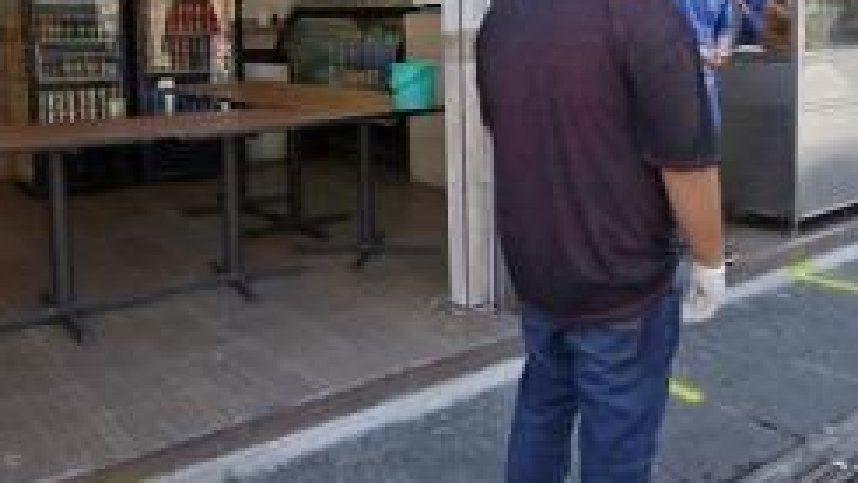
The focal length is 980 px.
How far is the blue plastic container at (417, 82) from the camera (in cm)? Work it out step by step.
Endpoints: (388, 85), (440, 85)
Physical size ≈ 27.2 cm
Size in the image = 440 - 388 = 52 px
Depth = focal length * physical size / size in the image = 980 * 27.2 / 52 = 512.6 cm
